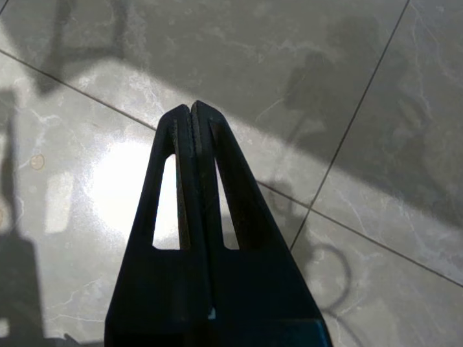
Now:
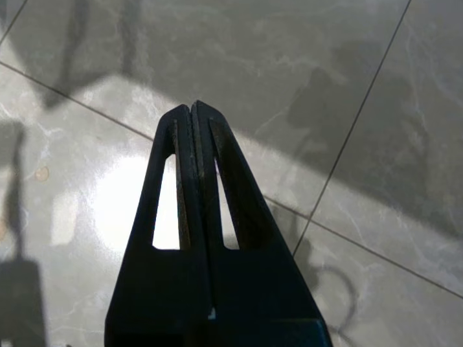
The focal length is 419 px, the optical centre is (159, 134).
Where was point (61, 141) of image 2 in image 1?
[57, 128]
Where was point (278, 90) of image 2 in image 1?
[280, 76]
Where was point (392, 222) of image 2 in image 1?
[393, 211]
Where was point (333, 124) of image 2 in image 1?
[336, 111]
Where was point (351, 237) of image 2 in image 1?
[352, 226]
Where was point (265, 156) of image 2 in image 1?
[266, 144]
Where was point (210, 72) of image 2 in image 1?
[209, 57]
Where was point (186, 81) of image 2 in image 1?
[184, 67]
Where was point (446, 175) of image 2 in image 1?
[449, 163]
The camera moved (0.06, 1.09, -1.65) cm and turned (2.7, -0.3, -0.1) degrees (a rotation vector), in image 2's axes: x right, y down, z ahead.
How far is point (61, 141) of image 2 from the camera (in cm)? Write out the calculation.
In image 1: (57, 128)
Lens distortion: small
Without the rotation = (57, 128) rotated by (-2.7, 0.3, 0.1) degrees = (59, 148)
Parallax in y = 148 − 141 = 7 px, too small to triangulate
Depth ≈ 68.1 cm
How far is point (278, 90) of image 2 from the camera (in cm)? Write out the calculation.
In image 1: (280, 76)
Lens distortion: small
Without the rotation = (280, 76) rotated by (-2.7, 0.3, 0.1) degrees = (282, 96)
Parallax in y = 96 − 90 = 6 px, too small to triangulate
Depth ≈ 66.6 cm
